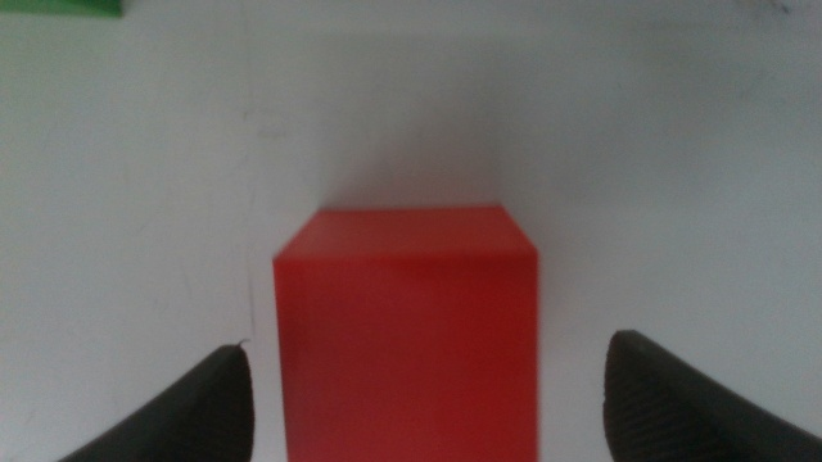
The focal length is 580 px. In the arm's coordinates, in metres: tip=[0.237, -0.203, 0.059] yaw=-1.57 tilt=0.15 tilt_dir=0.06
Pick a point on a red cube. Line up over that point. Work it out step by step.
Red cube: at (405, 335)
Where the gripper would land: (435, 373)
Offset right in the picture ≈ -0.006 m
Offset up in the picture ≈ 0.009 m
Picture right, in the arm's axes = (cos(yaw), sin(yaw)) = (cos(-1.57), sin(-1.57)) = (0.001, -1.000)
Picture up, in the arm's axes = (-sin(yaw), cos(yaw)) = (1.000, 0.001)
Move = offset right · picture right + offset up · picture up = -0.006 · (0.001, -1.000) + 0.009 · (1.000, 0.001) = (0.009, 0.006) m
Target = tip + move = (0.237, -0.203) + (0.009, 0.006) = (0.246, -0.197) m
Length of the move = √(0.009² + 0.006²) = 0.011 m
Already lined up (within 0.02 m)? 0.011 < 0.02, so yes
